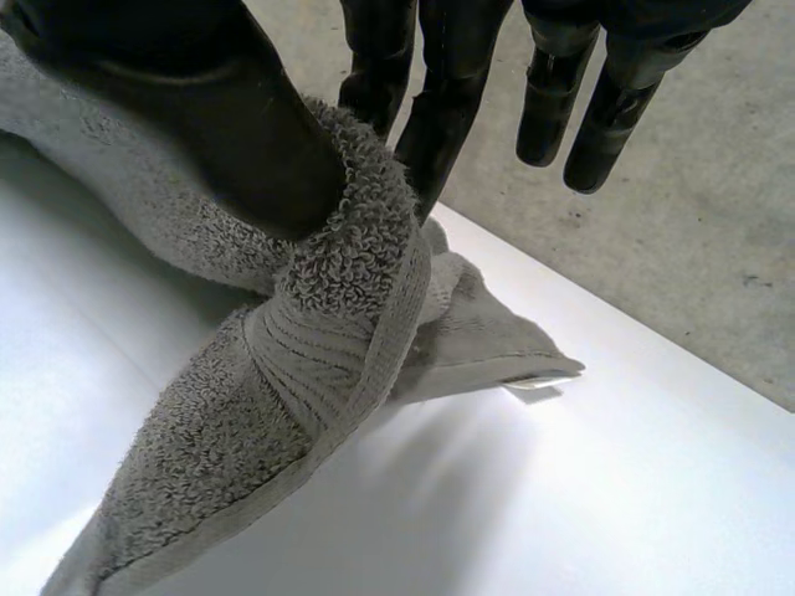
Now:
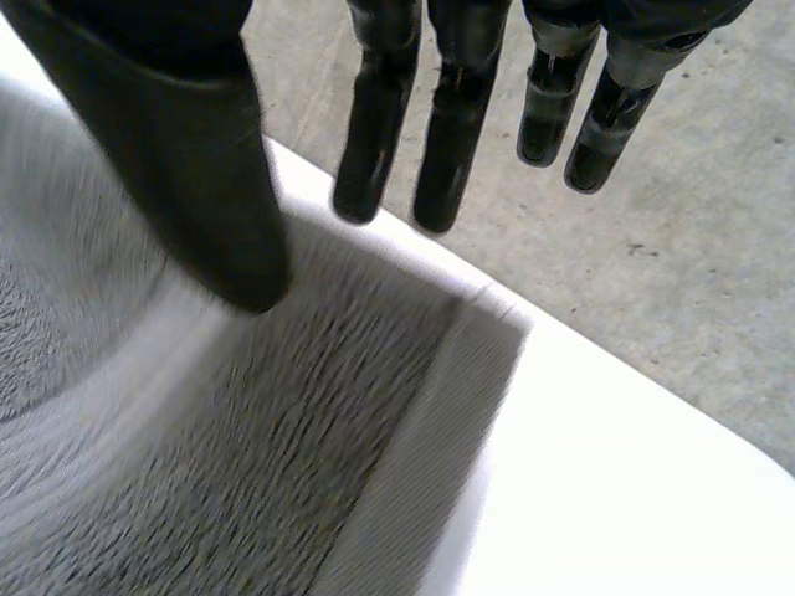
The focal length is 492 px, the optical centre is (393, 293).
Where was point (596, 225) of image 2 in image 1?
[711, 258]
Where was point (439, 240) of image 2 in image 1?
[559, 270]
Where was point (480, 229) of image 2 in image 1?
[598, 260]
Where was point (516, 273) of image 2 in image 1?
[632, 300]
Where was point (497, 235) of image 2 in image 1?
[615, 266]
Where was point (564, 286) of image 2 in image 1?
[679, 312]
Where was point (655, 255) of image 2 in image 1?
[769, 285]
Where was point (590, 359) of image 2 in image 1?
[707, 380]
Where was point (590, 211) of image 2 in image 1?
[706, 246]
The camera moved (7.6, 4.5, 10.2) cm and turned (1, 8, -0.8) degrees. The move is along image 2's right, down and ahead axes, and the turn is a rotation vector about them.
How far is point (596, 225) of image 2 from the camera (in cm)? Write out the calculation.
Match in image 1: (711, 258)
Lens distortion: small
Without the rotation = (711, 258) rotated by (-1, -8, 0.8) degrees = (621, 273)
Shift in y = 273 − 225 = 48 px
Pixels from centre = 273 − 293 = -20 px
Depth = (focal length × move down − pixels from centre × move ahead) / shift = (492 × 4.5 − (-20) × 10.2) / 48 = (2214 − (-204)) / 48 = 2418 / 48 = 50.4 cm
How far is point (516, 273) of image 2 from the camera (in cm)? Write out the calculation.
Match in image 1: (632, 300)
Lens distortion: small
Without the rotation = (632, 300) rotated by (-1, -8, 0.8) degrees = (552, 311)
Shift in y = 311 − 273 = 38 px
Pixels from centre = 311 − 293 = 18 px
Depth = (focal length × move down − pixels from centre × move ahead) / shift = (492 × 4.5 − 18 × 10.2) / 38 = (2214 − 183.6) / 38 = 2030.4 / 38 = 53.4 cm
